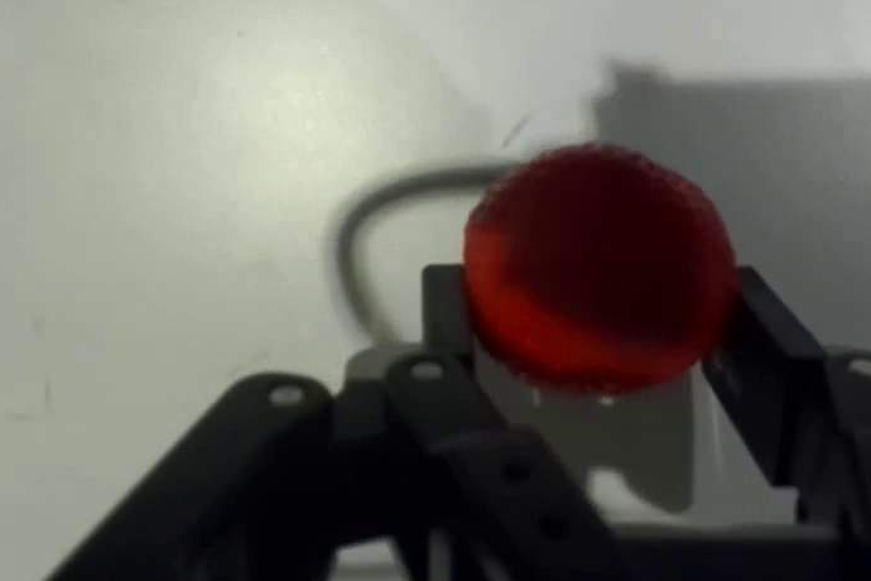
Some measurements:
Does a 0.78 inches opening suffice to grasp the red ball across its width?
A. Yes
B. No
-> B. No
